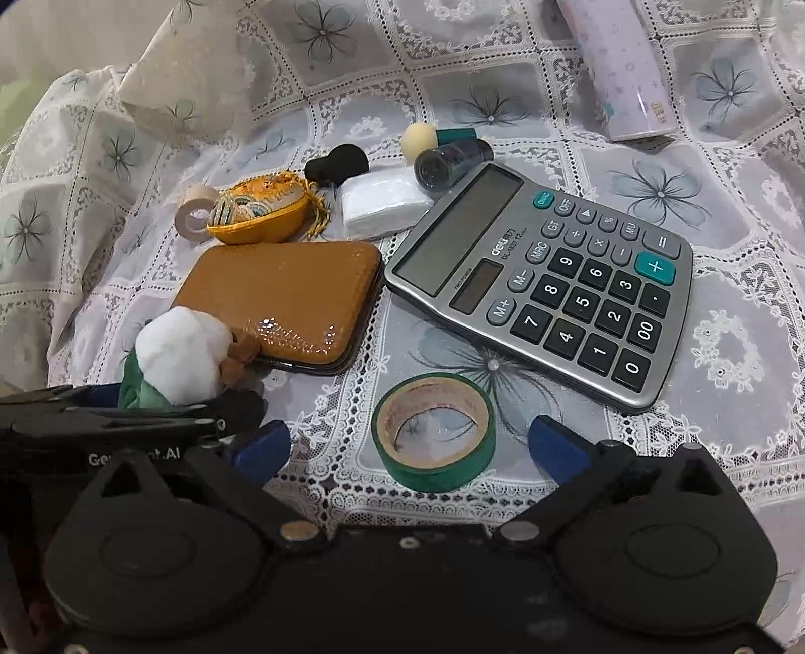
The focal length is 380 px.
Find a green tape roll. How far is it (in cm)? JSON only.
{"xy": [420, 394], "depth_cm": 15.5}
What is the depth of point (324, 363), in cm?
17.7
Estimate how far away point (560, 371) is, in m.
0.150
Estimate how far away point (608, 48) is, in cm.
19.7
